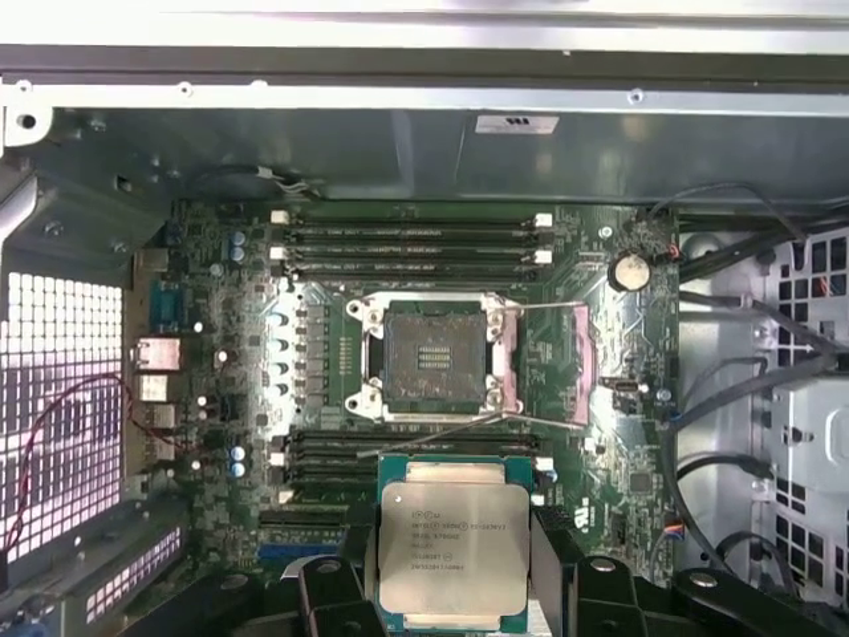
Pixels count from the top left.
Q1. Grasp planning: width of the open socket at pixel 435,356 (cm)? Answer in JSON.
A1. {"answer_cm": 8.6}

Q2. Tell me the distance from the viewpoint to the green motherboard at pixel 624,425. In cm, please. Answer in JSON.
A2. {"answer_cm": 30.8}

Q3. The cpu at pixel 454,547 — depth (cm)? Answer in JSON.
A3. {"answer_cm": 14.7}

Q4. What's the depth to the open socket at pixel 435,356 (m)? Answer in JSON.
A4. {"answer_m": 0.307}

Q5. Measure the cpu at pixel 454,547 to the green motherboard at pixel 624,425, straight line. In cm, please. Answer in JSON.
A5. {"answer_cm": 19.5}

